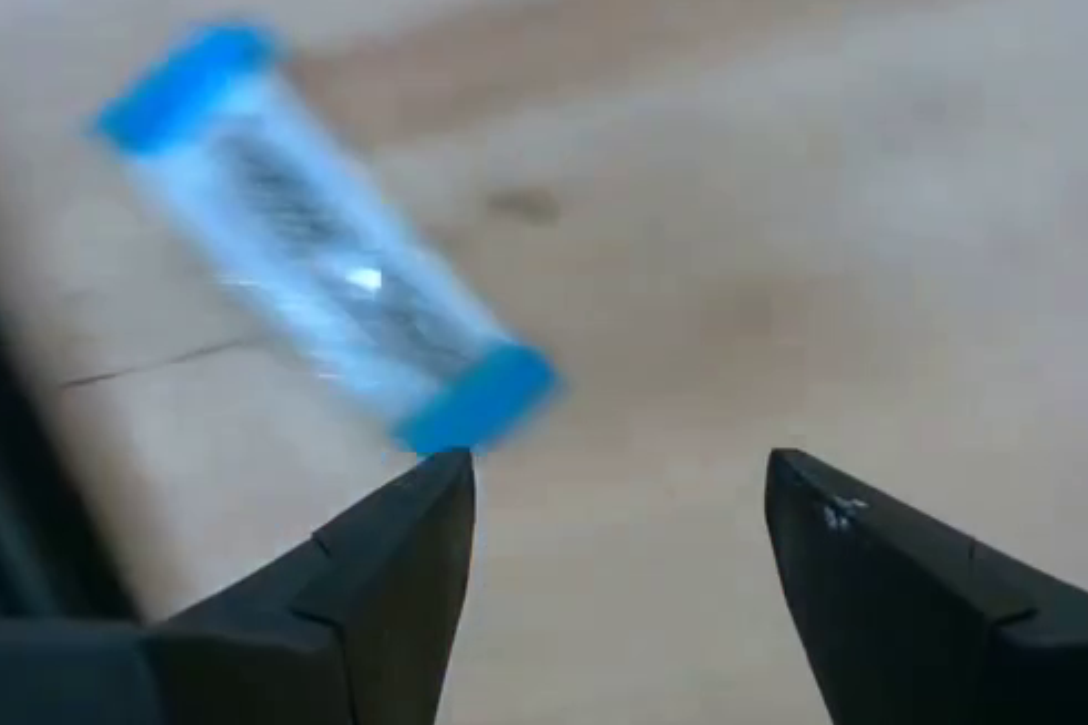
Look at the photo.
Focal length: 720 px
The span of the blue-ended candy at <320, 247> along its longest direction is 3.9 inches.
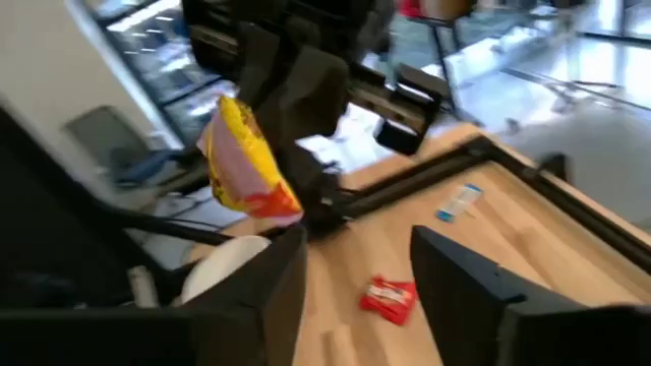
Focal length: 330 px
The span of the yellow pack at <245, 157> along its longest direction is 1.9 inches.
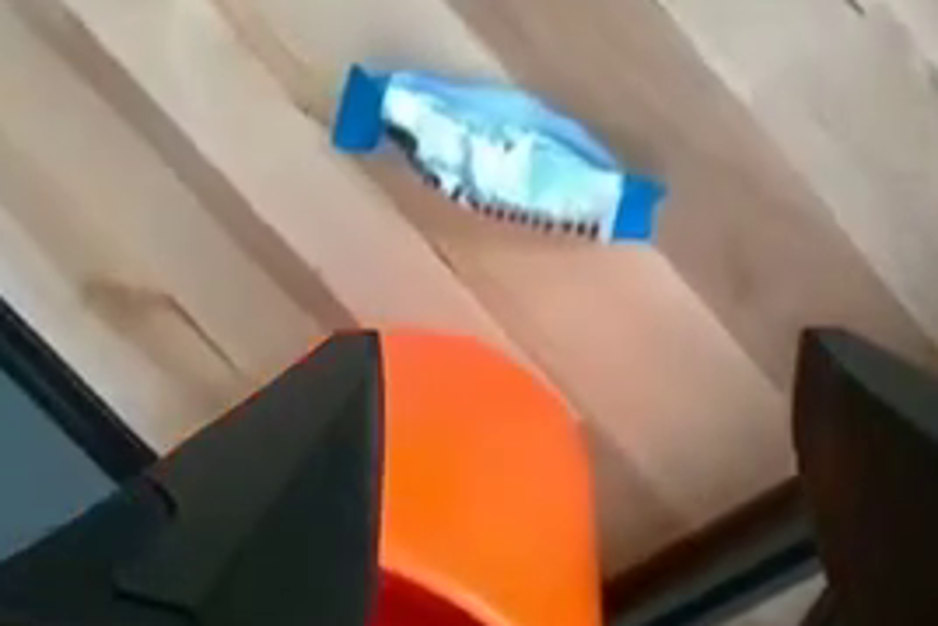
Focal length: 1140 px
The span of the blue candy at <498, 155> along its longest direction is 3.7 inches.
